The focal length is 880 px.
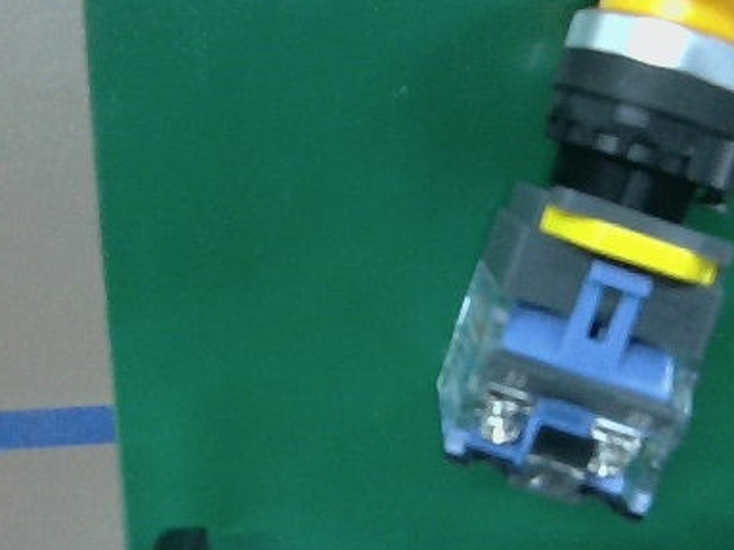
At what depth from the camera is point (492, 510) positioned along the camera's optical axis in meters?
0.153

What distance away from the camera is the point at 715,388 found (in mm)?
146

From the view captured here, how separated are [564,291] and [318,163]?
47 mm

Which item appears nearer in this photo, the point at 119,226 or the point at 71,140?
the point at 119,226

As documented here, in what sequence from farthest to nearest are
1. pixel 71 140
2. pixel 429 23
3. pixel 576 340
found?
pixel 71 140 > pixel 429 23 > pixel 576 340

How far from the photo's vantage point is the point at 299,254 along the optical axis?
0.147 meters

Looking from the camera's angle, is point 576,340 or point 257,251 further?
point 257,251

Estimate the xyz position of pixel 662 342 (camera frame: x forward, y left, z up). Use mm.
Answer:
(121, -41, -9)

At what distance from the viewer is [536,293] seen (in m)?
0.121

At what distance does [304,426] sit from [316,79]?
0.191 ft

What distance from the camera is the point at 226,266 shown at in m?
0.148

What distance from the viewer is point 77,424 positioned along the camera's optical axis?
23.1 cm

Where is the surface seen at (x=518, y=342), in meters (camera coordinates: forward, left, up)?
(0.120, -0.021, -0.009)

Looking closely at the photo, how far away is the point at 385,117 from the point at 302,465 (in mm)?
60

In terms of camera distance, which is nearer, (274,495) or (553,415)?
(553,415)

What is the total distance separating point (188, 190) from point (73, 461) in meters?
0.115

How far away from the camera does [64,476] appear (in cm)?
23.3

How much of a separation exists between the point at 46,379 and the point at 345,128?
0.126 m

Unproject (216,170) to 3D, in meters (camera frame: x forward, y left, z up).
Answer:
(0.146, 0.025, 0.017)

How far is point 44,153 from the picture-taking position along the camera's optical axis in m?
0.220

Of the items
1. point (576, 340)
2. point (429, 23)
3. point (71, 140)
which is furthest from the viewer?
point (71, 140)

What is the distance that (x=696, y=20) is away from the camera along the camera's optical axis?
4.48 inches

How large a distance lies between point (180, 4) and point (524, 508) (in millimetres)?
101
